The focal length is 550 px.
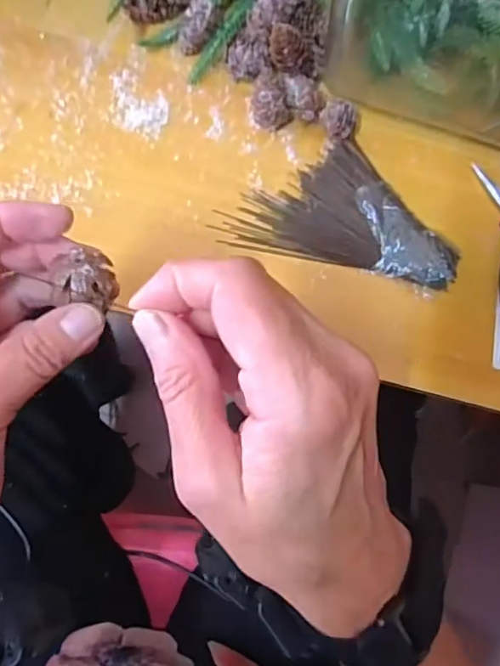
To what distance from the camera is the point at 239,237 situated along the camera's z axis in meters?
0.365

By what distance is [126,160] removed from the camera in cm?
36.8

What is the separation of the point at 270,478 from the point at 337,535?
32 mm

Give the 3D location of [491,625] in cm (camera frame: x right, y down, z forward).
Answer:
(30.4, 36.8, 68.5)

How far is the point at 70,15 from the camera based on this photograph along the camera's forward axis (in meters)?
0.381

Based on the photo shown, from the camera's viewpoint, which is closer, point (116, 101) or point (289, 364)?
point (289, 364)

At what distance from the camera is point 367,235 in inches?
14.23

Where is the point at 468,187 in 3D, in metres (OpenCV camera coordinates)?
(0.149, -0.099, 0.379)

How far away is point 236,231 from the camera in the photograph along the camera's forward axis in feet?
1.200

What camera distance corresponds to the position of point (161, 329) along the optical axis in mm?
181

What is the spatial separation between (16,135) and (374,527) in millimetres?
327

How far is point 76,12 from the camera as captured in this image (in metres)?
0.382

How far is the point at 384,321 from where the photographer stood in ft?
1.193

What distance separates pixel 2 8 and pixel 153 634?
1.415 feet

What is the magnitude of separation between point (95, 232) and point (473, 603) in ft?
2.281

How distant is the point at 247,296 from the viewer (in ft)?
0.527

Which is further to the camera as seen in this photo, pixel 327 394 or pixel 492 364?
pixel 492 364

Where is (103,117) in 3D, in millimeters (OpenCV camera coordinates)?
(-97, -142, 370)

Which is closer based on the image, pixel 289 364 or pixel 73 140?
pixel 289 364

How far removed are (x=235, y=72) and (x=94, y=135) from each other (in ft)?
0.333

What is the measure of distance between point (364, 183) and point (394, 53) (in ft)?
0.272
